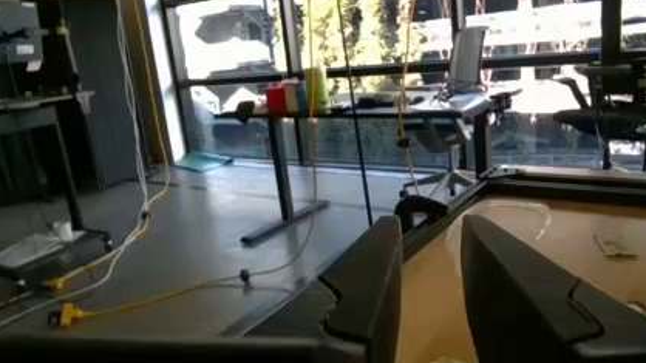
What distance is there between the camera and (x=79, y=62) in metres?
3.729

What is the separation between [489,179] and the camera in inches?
31.39

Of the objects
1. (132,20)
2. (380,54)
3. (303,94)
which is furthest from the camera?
(132,20)

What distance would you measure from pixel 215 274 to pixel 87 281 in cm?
66.0

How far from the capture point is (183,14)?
174.88 inches

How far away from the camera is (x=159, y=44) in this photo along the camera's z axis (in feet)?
14.780

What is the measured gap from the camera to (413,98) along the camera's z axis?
8.418 feet

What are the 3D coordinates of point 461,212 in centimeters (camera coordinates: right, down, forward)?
(20.0, 4.4, 70.8)

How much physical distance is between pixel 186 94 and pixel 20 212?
1.662 m

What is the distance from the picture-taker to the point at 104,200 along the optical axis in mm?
3973

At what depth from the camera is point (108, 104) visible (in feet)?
12.888

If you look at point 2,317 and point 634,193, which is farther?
point 2,317

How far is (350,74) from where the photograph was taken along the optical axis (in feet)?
11.398

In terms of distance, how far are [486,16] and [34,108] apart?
264.1 cm

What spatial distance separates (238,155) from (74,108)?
158.8 cm

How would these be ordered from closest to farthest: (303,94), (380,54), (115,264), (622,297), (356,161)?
(622,297)
(303,94)
(115,264)
(380,54)
(356,161)

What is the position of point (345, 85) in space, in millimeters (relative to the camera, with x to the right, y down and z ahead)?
(171, -709, 3663)

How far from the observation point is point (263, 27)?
399.4 cm

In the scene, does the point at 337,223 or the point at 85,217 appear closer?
the point at 337,223

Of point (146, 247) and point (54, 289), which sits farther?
point (146, 247)

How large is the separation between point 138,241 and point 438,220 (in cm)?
277.5

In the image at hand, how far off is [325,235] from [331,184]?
876 millimetres

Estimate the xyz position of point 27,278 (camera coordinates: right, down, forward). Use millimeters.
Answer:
(-1470, 481, 2669)
